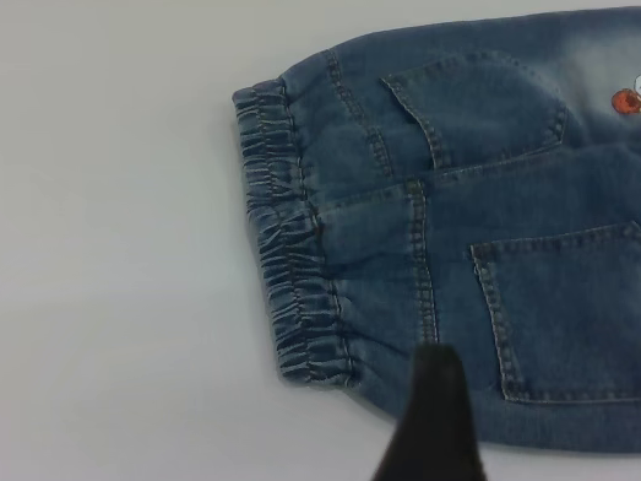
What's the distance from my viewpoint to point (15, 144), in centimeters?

About 57 centimeters.

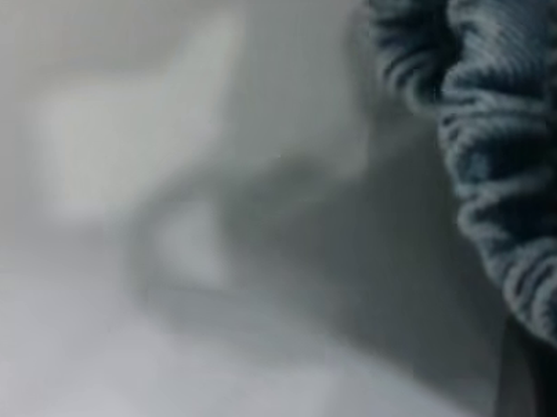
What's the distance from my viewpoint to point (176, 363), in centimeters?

About 14 centimeters.

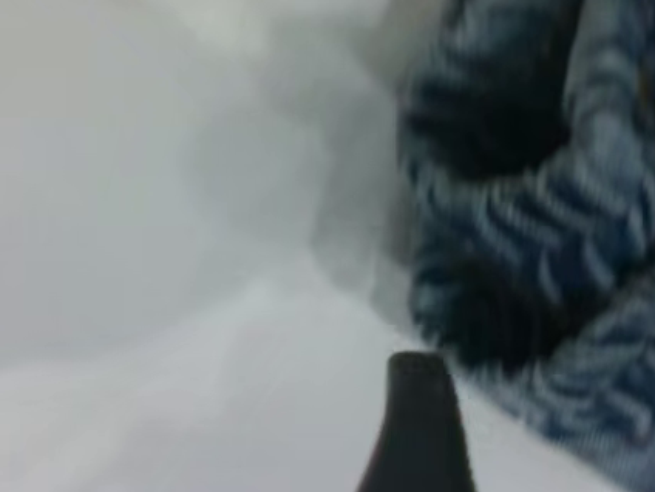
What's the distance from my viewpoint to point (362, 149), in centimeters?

About 20 centimeters.

